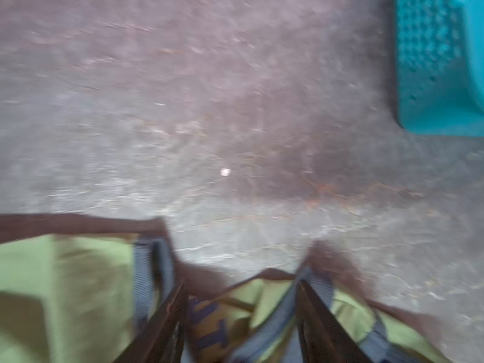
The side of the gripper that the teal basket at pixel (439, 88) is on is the right.
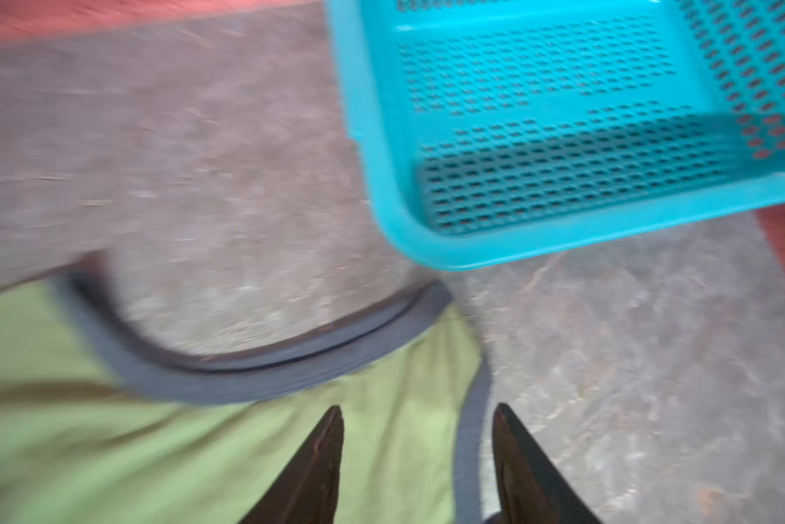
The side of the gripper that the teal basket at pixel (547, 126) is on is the right.
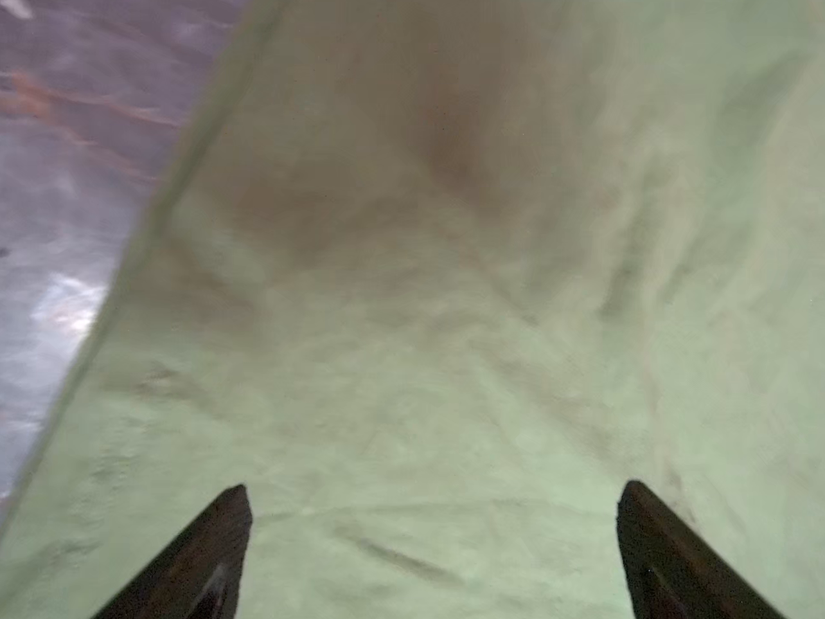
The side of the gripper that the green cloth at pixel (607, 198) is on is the right.
